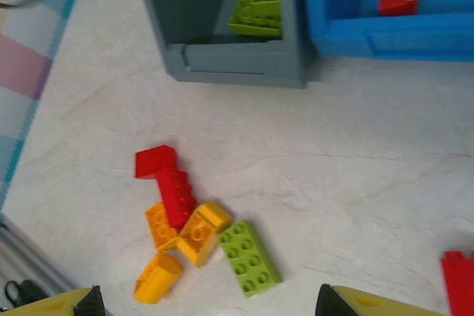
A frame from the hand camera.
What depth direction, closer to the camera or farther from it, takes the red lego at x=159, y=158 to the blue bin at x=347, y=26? closer
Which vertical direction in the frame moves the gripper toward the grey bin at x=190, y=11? up
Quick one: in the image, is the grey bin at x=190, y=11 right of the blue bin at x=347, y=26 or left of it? left
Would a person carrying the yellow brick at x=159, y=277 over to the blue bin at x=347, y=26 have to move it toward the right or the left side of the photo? right
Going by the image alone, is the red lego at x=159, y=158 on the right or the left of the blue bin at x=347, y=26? left
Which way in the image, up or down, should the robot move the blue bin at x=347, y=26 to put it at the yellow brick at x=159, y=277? down
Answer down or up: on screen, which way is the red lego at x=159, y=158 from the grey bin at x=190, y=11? down
